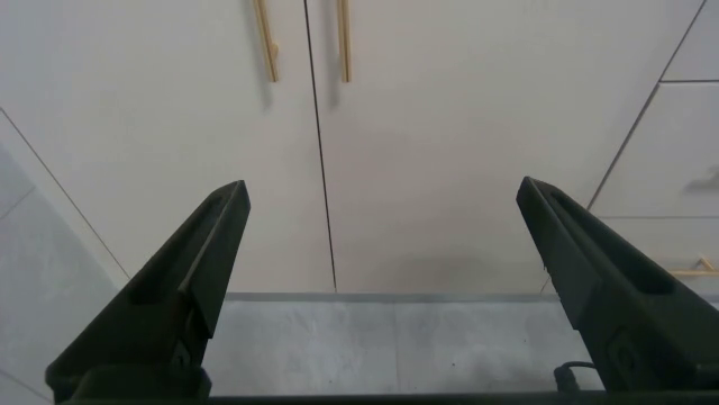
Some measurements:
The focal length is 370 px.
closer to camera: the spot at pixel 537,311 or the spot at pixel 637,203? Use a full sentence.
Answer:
When the spot at pixel 537,311 and the spot at pixel 637,203 are compared by distance to the camera, the closer is the spot at pixel 637,203.
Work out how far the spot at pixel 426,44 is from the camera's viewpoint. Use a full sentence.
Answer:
The spot at pixel 426,44 is at a depth of 39.3 centimeters.
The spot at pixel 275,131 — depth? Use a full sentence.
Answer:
The spot at pixel 275,131 is at a depth of 47.1 centimeters.
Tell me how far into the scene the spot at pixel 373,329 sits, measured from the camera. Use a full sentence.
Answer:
The estimated depth of the spot at pixel 373,329 from the camera is 78.9 centimeters.
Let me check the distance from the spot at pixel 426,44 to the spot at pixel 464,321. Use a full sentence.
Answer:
The 3D distance between the spot at pixel 426,44 and the spot at pixel 464,321 comes to 60.4 centimeters.
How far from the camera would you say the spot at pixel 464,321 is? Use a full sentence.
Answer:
The depth of the spot at pixel 464,321 is 79.3 centimeters.
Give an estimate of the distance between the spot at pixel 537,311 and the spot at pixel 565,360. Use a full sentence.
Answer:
The real-world distance between the spot at pixel 537,311 and the spot at pixel 565,360 is approximately 11.0 centimeters.
